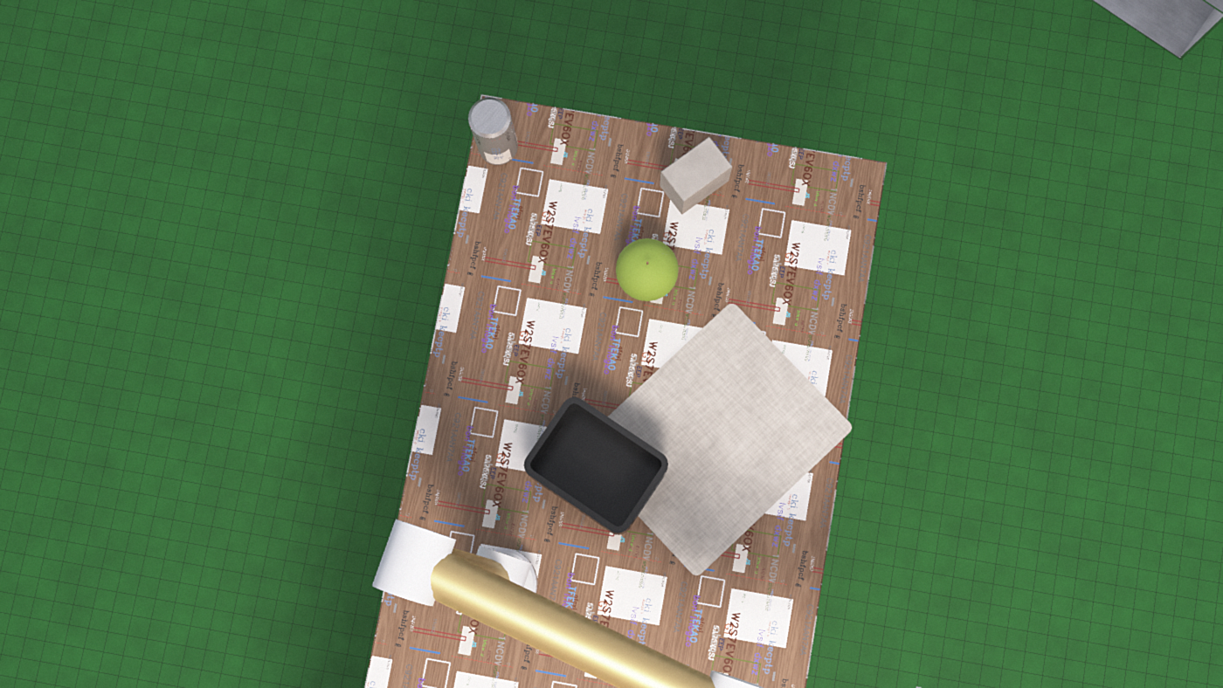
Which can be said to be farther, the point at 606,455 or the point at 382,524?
the point at 382,524

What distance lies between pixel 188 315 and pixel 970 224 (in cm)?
141.2

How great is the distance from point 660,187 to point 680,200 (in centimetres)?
7.3

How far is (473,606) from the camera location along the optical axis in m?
1.587

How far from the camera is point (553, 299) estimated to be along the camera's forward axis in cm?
203.0

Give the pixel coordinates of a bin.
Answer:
[596,465]

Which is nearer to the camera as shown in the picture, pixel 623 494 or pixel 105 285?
pixel 623 494

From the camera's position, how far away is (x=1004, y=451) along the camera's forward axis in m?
2.713

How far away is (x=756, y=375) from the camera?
200.9 cm

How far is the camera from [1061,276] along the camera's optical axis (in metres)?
2.760

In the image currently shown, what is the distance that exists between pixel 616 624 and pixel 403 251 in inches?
41.01

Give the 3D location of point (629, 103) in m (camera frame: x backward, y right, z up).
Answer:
(-2.819, 0.033, 0.439)

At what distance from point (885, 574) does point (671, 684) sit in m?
1.169

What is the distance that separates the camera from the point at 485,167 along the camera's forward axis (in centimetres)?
205.9

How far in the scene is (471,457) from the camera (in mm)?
2000

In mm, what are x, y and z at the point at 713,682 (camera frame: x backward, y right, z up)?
(-1608, 106, -352)

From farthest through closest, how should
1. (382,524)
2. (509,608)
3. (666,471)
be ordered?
(382,524) → (666,471) → (509,608)

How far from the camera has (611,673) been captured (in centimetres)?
159.2
